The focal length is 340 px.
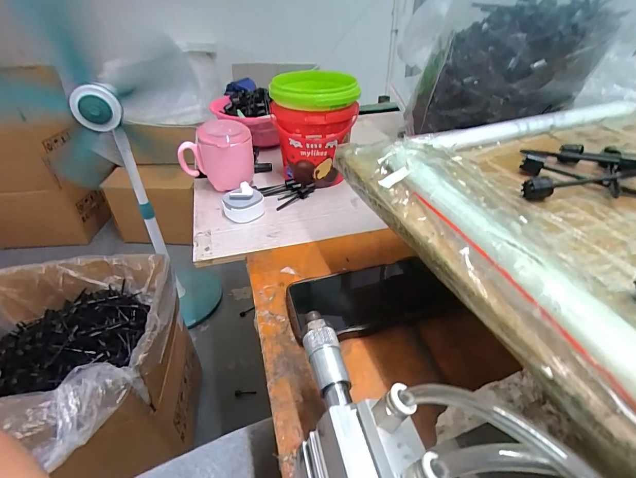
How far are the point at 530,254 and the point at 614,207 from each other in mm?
125

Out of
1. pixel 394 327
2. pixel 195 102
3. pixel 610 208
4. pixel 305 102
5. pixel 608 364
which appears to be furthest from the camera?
pixel 195 102

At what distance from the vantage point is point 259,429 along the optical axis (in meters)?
0.435

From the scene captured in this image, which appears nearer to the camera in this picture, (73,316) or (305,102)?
(305,102)

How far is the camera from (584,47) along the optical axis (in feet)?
1.115

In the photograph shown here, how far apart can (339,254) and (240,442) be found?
26.1cm

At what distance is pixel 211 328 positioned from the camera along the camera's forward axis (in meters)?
1.252

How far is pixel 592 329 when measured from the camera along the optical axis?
0.143 m

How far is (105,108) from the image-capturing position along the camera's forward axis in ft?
2.651

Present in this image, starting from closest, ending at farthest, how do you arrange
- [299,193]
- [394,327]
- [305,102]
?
[394,327]
[305,102]
[299,193]

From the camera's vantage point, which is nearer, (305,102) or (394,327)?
(394,327)

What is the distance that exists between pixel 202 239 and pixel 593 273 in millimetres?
406

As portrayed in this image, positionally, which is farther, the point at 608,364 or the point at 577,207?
the point at 577,207

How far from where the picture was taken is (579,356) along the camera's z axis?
5.57 inches

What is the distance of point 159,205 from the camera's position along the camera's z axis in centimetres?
154.7

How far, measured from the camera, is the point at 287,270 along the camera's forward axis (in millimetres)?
396

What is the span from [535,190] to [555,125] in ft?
0.543

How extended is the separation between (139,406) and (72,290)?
1.331 ft

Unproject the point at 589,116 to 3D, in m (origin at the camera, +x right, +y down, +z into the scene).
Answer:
(0.296, -0.134, 0.372)

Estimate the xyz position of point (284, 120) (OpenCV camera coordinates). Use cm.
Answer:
(-4.9, -17.3, 49.9)

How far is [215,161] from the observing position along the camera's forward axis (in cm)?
52.2

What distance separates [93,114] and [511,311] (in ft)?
3.211

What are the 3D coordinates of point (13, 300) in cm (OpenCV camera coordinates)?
(-75.7, 15.1, 84.8)
